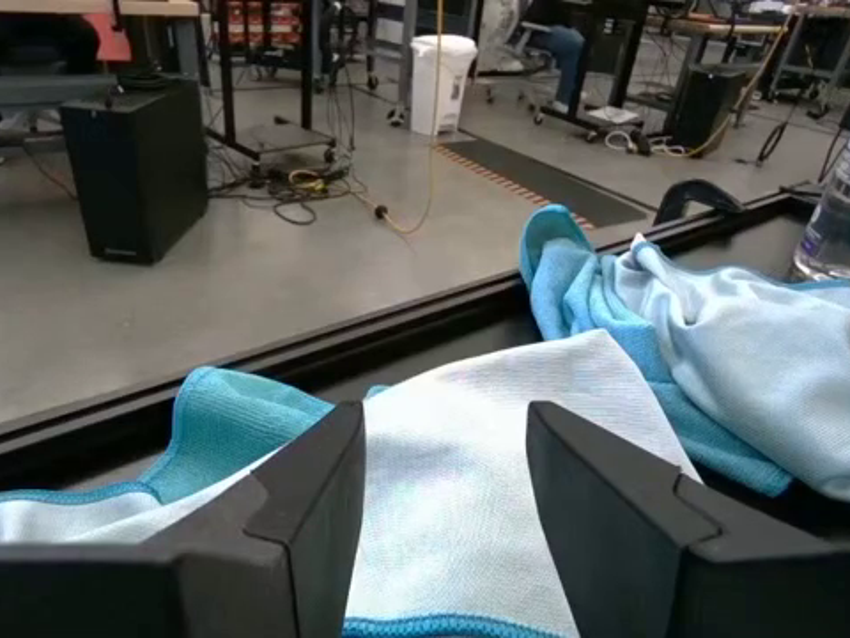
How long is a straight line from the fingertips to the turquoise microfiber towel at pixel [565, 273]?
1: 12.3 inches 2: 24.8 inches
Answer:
1
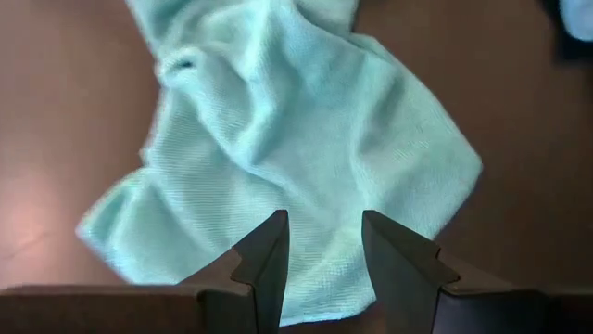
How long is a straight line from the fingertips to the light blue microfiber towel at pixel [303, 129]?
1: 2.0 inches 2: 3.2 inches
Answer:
2
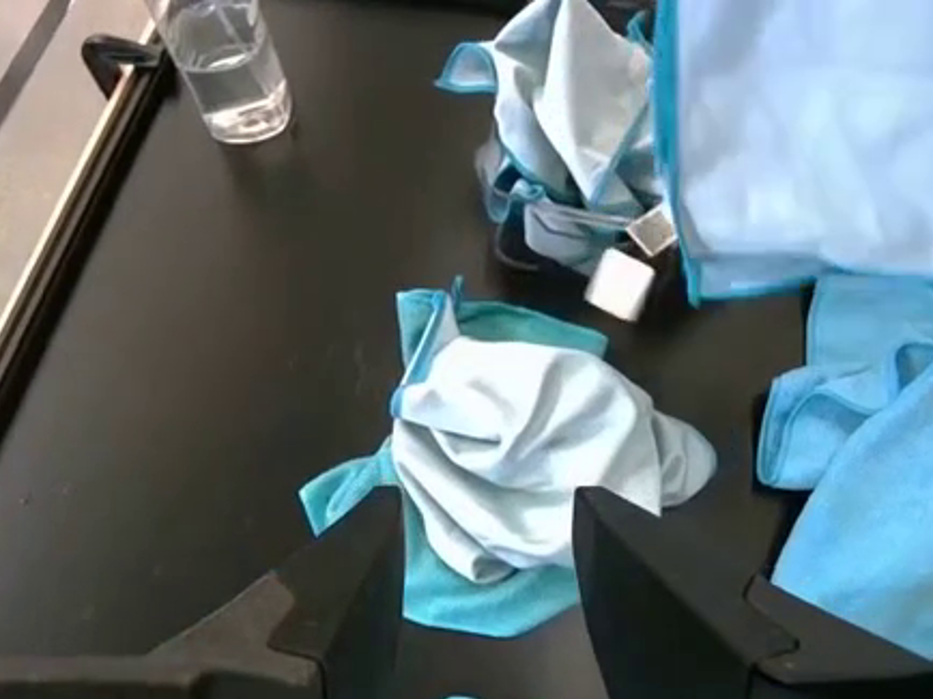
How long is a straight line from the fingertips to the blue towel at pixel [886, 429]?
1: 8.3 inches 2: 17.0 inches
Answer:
2
